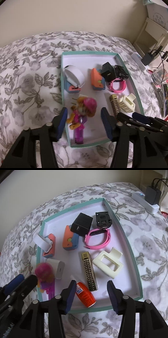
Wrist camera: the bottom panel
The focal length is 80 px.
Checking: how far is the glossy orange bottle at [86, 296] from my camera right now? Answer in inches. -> Roughly 5.3in
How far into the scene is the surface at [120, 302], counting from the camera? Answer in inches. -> Roughly 2.5in
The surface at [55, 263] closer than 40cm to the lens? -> Yes
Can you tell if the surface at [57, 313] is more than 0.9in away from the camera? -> Yes
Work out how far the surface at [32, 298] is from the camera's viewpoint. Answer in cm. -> Roughly 19.4cm
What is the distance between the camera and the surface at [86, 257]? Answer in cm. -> Roughly 15.9cm
